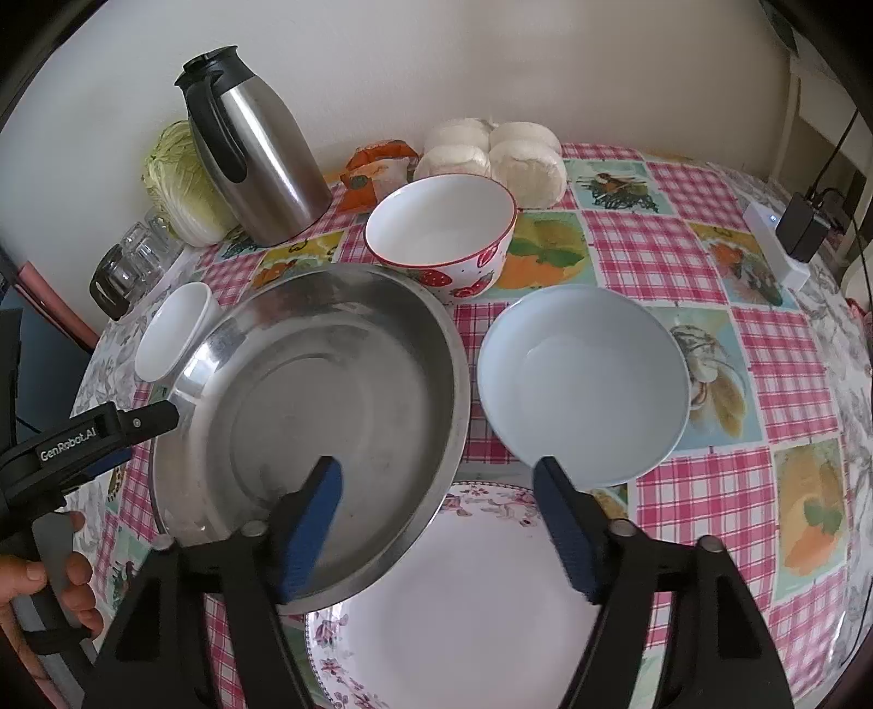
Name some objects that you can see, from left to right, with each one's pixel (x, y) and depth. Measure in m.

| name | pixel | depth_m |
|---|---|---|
| small white bowl | [190, 311] | 0.285 |
| large metal bowl | [360, 366] | 0.210 |
| orange plastic packet | [374, 170] | 0.317 |
| small white bowl | [452, 234] | 0.240 |
| white bun | [463, 158] | 0.251 |
| white bun | [471, 131] | 0.277 |
| white floral plate | [482, 610] | 0.148 |
| white bun | [513, 131] | 0.261 |
| white bun | [534, 174] | 0.252 |
| small white bowl | [585, 377] | 0.178 |

